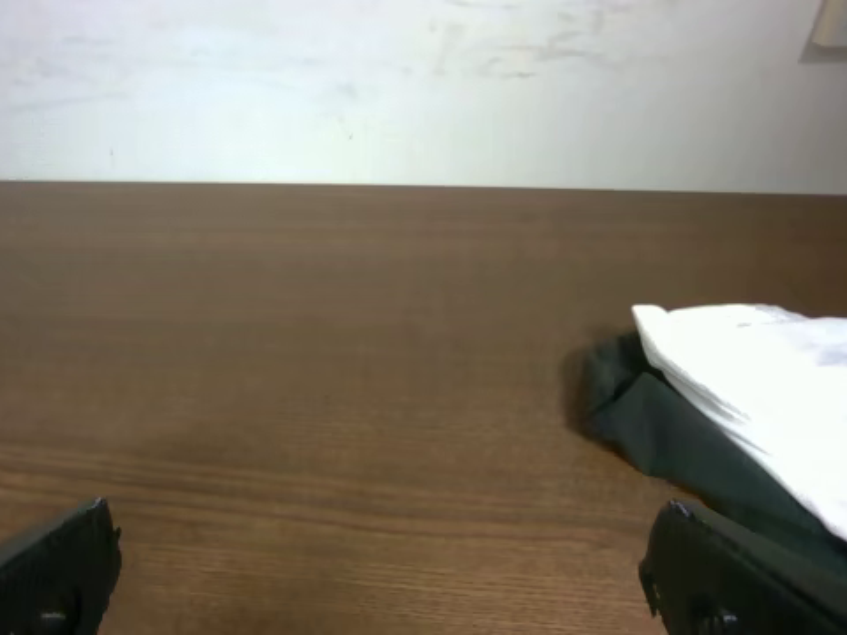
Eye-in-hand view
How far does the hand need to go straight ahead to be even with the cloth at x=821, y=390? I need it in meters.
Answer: 0.207
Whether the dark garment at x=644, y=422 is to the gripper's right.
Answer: yep
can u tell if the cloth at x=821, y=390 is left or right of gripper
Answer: right
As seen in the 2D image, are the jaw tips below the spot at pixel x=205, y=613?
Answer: nope
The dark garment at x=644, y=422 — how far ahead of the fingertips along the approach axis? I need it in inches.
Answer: 7.4
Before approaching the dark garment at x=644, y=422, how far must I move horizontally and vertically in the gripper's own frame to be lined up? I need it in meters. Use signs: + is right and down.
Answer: 0.142, 0.112
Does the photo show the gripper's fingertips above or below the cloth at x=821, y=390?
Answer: below
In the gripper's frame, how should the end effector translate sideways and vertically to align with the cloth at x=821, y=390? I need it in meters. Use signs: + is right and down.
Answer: 0.249, 0.102
